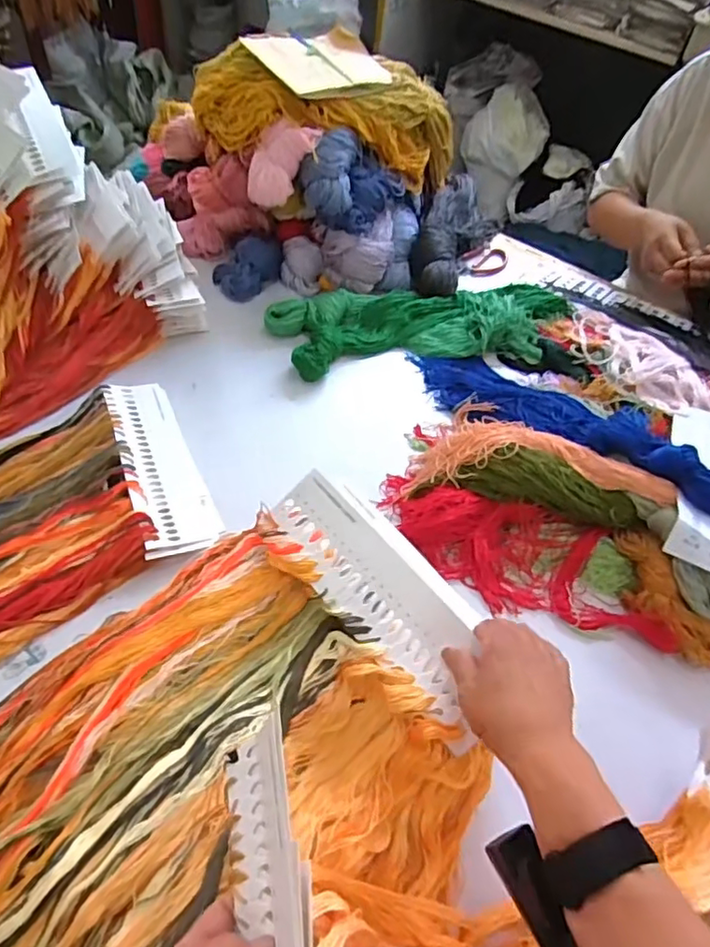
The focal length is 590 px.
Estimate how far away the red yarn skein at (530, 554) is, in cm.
69.7
